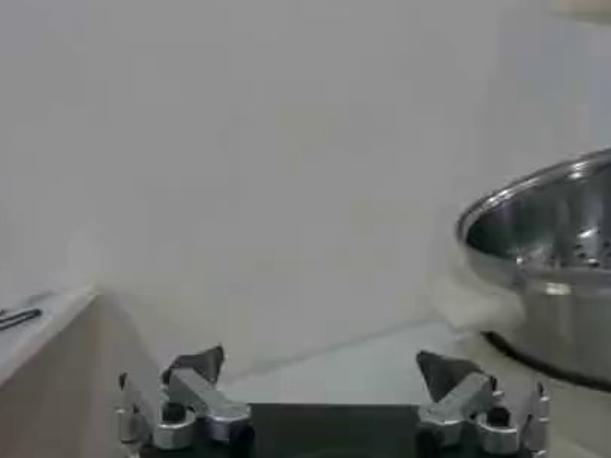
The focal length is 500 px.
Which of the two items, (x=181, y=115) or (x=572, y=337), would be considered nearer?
(x=572, y=337)

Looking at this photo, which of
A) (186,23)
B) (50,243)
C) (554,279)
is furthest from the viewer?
(50,243)

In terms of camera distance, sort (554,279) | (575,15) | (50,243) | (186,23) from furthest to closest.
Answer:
(50,243), (186,23), (575,15), (554,279)

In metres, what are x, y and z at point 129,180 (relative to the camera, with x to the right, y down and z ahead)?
(-0.259, -0.071, 0.722)

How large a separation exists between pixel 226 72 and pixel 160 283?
330 mm

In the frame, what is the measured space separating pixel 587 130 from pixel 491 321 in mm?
501

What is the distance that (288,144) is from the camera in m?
0.700

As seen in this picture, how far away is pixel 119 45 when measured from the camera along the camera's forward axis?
67.7 cm

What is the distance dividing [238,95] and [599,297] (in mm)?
546

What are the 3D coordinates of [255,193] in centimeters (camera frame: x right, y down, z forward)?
(-7.3, -5.1, 71.9)

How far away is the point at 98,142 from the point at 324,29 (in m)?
0.358

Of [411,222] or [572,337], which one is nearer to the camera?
[572,337]

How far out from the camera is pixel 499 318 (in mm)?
301

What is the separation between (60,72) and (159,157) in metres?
0.179

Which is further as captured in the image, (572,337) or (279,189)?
(279,189)

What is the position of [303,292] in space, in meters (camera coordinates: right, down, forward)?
(-0.004, 0.097, 0.752)

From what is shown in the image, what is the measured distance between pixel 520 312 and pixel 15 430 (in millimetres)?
879

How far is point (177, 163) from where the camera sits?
0.713 metres

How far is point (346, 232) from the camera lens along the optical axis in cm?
72.7

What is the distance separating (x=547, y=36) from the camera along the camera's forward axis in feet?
2.145

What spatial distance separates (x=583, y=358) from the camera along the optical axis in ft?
0.885

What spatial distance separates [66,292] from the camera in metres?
0.741

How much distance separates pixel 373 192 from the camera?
0.712 meters
